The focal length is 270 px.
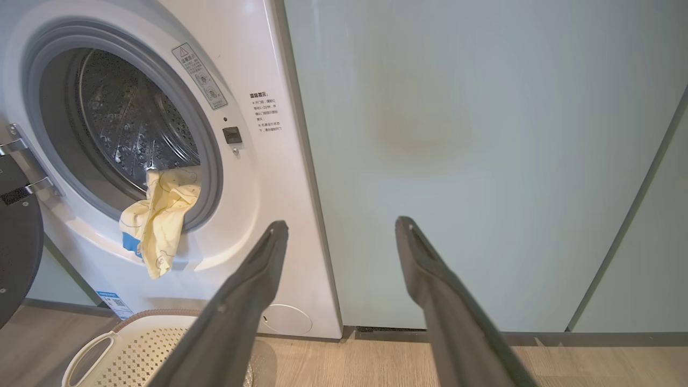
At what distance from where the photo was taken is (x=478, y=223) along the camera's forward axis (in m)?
0.36

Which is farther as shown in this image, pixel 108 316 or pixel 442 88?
pixel 108 316

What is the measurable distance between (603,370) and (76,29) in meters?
1.03

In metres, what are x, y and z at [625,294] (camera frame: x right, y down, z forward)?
(0.456, 0.164, 0.401)

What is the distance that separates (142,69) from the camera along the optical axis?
1.057 ft

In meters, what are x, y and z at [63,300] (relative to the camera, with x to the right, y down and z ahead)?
(-0.748, 0.282, 0.646)

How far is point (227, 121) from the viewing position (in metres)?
0.35

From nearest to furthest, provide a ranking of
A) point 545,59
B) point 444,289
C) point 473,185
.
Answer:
1. point 444,289
2. point 545,59
3. point 473,185

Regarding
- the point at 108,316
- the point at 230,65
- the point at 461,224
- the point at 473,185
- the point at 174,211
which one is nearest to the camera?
the point at 230,65

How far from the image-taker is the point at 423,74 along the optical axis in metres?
0.28

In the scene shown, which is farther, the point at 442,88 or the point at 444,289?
the point at 442,88

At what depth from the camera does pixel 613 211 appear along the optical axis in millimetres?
329

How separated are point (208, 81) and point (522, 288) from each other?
556mm

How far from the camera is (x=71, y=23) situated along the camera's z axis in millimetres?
302

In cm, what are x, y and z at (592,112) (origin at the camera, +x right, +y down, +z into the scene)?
(26.8, -8.8, 27.3)

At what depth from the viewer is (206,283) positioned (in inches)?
20.18

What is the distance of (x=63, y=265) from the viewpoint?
56.2 cm

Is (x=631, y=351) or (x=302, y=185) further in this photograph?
(x=631, y=351)

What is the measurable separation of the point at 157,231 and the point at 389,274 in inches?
16.13

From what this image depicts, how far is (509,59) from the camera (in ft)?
0.85

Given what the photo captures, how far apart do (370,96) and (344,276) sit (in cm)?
29.9

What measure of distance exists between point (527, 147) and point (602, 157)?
0.09m

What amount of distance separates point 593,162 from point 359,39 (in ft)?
1.01
